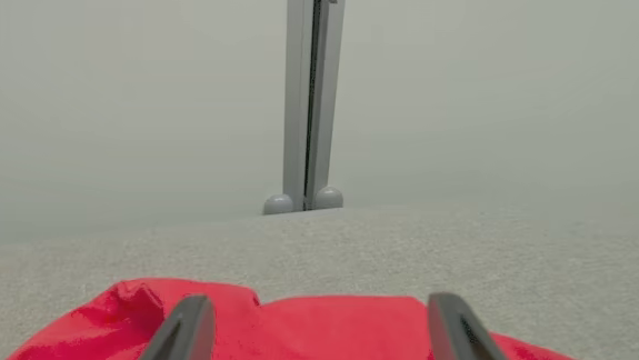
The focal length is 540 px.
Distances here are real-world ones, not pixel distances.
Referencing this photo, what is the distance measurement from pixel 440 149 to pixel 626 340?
20.34 inches

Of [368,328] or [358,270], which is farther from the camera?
[358,270]

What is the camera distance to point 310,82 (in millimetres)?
702

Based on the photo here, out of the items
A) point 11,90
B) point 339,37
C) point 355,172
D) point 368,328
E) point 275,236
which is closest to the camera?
point 368,328

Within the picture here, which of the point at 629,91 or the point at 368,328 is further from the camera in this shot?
the point at 629,91

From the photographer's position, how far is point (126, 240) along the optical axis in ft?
1.14

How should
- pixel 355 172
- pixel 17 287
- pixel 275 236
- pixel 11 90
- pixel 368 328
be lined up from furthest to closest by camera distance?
pixel 355 172, pixel 11 90, pixel 275 236, pixel 17 287, pixel 368 328

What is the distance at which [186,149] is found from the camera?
659 mm

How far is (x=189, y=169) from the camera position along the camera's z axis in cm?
67.0

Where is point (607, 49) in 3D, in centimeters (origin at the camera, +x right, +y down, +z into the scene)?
(40.4, -18.2, 78.8)

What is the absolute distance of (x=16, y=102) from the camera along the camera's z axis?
57.9cm

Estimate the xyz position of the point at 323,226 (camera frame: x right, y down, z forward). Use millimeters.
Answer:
(3, 32, 379)

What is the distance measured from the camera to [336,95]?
2.303 ft

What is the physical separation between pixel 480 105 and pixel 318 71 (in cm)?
23.7

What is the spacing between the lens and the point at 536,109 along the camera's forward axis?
79.7 cm

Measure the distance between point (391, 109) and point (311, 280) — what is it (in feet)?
1.49

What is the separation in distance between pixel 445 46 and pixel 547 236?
1.259 ft

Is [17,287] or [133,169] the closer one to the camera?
[17,287]

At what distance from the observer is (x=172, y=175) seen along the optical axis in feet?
2.19

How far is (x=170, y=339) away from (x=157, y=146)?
58.1 centimetres

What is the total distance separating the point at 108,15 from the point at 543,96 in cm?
56.9

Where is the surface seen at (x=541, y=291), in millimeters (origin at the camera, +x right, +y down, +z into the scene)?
(134, 67, 319)

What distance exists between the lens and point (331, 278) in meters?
0.32
